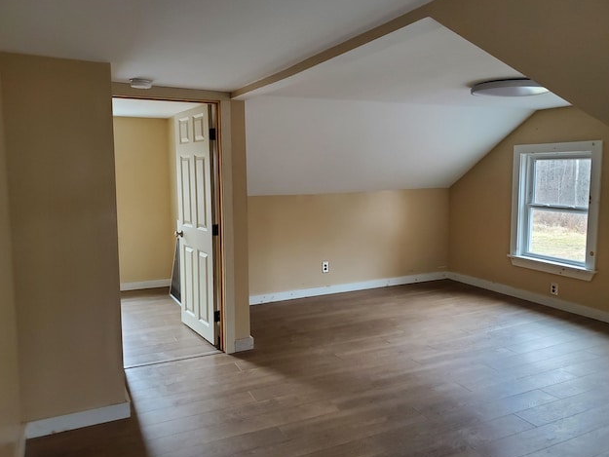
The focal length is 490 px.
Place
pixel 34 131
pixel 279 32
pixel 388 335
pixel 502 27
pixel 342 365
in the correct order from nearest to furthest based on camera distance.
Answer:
pixel 502 27 < pixel 279 32 < pixel 34 131 < pixel 342 365 < pixel 388 335

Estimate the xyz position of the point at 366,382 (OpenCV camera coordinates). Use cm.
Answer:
(44, 108, 344)

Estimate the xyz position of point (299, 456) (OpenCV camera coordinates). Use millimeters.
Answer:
(-26, 1188, 2558)

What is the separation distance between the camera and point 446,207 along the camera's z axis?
21.5ft

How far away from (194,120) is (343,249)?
8.14 feet

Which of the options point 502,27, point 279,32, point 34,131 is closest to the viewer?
point 502,27

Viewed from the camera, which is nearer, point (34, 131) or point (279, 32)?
point (279, 32)

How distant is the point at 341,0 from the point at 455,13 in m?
0.41

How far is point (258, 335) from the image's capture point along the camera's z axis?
4.39 metres

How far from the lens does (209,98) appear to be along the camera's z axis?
374 centimetres

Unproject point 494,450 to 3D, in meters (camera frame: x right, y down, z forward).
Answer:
(1.00, 1.17, 2.60)

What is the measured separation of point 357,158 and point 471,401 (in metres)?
2.82

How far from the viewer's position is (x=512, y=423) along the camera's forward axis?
2.87m

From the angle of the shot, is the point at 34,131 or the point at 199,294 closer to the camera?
the point at 34,131

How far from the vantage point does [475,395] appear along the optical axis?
10.6 ft

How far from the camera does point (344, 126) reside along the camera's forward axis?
4.66 metres

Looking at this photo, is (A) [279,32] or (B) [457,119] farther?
(B) [457,119]

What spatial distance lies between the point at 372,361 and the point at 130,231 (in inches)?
144

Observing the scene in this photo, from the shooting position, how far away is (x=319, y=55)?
2603 millimetres

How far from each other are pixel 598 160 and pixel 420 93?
79.1 inches

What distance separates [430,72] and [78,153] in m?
2.23

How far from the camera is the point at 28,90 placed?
8.60ft

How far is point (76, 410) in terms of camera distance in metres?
2.88
